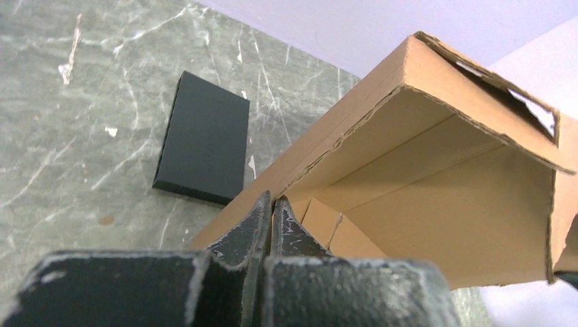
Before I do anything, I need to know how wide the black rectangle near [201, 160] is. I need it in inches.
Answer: 3.9 inches
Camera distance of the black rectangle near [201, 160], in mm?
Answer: 343 millimeters
